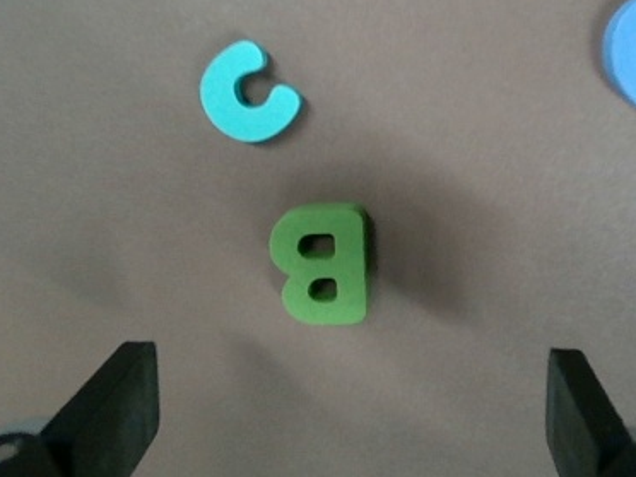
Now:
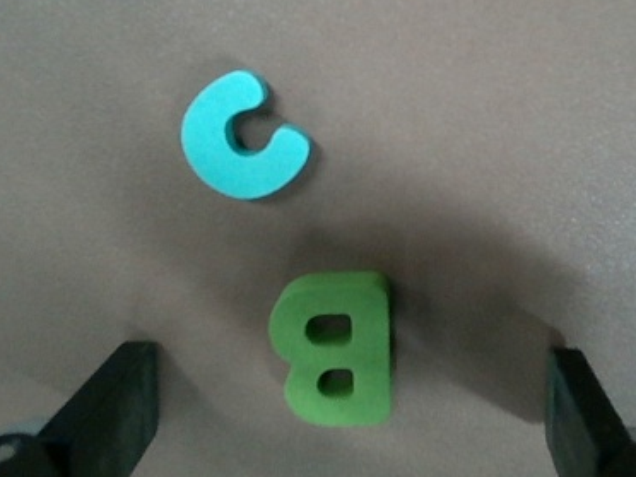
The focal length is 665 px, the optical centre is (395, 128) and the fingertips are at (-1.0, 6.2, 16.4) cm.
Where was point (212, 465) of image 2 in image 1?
[223, 360]
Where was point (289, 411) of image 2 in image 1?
[286, 312]
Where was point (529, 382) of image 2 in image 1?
[479, 294]
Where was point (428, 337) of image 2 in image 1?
[395, 252]
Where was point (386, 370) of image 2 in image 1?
[363, 280]
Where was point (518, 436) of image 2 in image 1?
[470, 337]
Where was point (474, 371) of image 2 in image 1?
[434, 282]
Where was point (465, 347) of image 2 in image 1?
[426, 261]
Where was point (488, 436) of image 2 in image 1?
[446, 337]
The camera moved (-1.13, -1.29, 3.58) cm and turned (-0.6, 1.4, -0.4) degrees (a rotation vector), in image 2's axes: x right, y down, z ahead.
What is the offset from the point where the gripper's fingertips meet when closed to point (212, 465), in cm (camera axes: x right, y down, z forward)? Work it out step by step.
Match in image 1: (223, 360)
Lens distortion: small
Without the rotation = (223, 360) rotated by (0.6, -1.4, 0.4) degrees = (205, 352)
Disparity in y = 352 - 465 = -113 px
Pixels from centre = 352 - 128 = 224 px
Depth = (focal length * move down - pixels from centre * move ahead) / disparity = (665 * (-1.29) - 224 * 3.58) / (-113) = (-857.85 - 801.92) / (-113) = -1659.77 / (-113) = 14.7 cm
Right of the camera = (x - centre x) * depth / focal length = (212 - 395) * 14.7 / 665 = -4.0 cm
Down from the camera = (y - centre y) * depth / focal length = (465 - 128) * 14.7 / 665 = 7.4 cm
From the fingertips = (right, down, depth) - fingertips = (-4.0, 7.4, 14.7) - (-1.0, 6.2, 16.4) = (-3.0, 1.2, -1.7) cm
Would the fingertips close on that exact spot? maybe
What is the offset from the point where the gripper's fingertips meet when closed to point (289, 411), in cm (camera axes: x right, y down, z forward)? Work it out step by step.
Match in image 1: (286, 312)
Lens distortion: small
Without the rotation = (286, 312) rotated by (0.6, -1.4, 0.4) degrees = (268, 304)
Disparity in y = 304 - 411 = -107 px
Pixels from centre = 304 - 128 = 176 px
Depth = (focal length * move down - pixels from centre * move ahead) / disparity = (665 * (-1.29) - 176 * 3.58) / (-107) = (-857.85 - 630.08) / (-107) = -1487.93 / (-107) = 13.9 cm
Right of the camera = (x - centre x) * depth / focal length = (289 - 395) * 13.9 / 665 = -2.2 cm
Down from the camera = (y - centre y) * depth / focal length = (411 - 128) * 13.9 / 665 = 5.9 cm
From the fingertips = (right, down, depth) - fingertips = (-2.2, 5.9, 13.9) - (-1.0, 6.2, 16.4) = (-1.2, -0.3, -2.5) cm
Would the fingertips close on that exact spot? yes
